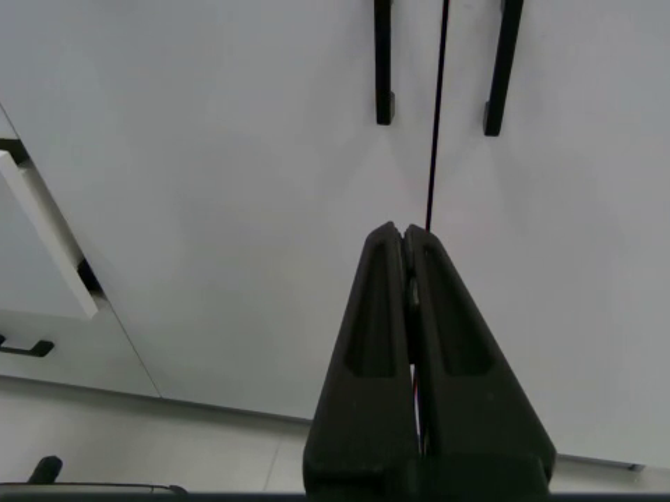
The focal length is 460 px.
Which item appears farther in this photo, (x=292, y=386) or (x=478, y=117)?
(x=292, y=386)

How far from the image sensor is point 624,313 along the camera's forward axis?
418mm

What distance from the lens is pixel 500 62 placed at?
0.925ft

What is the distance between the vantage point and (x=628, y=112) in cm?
30.4

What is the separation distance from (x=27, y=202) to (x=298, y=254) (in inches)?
10.99

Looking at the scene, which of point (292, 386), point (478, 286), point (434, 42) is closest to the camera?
point (434, 42)

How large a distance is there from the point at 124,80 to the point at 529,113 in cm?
31.6

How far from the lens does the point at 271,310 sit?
52.7cm

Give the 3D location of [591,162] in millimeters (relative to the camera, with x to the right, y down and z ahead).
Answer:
(194, -67, 333)

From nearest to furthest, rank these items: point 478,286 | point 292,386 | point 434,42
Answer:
point 434,42
point 478,286
point 292,386

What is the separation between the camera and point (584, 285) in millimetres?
407

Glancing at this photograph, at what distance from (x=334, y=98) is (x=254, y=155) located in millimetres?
91

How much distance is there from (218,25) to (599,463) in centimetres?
75.9

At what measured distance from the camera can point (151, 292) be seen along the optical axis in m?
0.552

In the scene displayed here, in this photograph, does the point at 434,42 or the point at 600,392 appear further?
the point at 600,392

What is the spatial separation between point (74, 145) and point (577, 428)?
25.01 inches

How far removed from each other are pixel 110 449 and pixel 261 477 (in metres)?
0.254

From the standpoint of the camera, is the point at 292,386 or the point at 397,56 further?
the point at 292,386

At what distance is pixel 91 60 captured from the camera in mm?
378

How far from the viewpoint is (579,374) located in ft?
1.592

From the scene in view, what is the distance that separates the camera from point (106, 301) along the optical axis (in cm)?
58.6

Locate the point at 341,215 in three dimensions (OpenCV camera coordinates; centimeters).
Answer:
(0.7, -3.2, 42.2)

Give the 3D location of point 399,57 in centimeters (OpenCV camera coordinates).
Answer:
(4.7, -13.6, 32.2)
